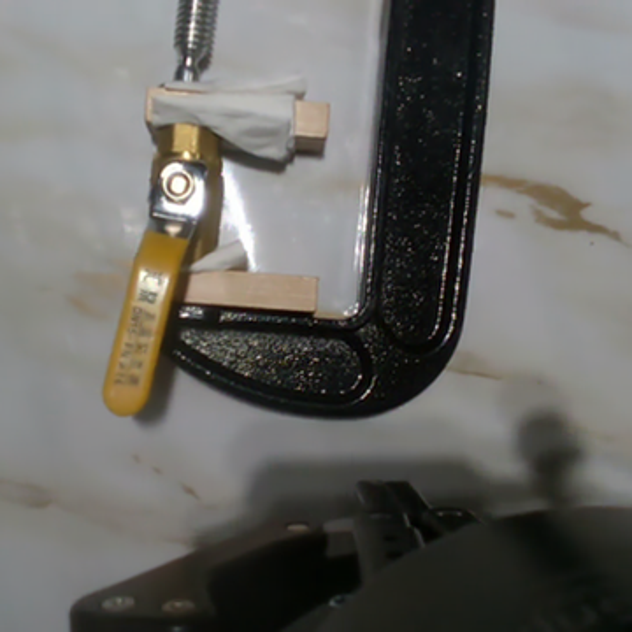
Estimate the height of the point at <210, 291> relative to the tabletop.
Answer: 2.5 centimeters
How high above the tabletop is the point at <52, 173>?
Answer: 0.0 centimeters
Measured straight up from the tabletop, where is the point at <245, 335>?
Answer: 1.5 centimeters
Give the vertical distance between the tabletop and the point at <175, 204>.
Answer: 4.6 centimeters
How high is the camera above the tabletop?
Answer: 34.9 centimeters
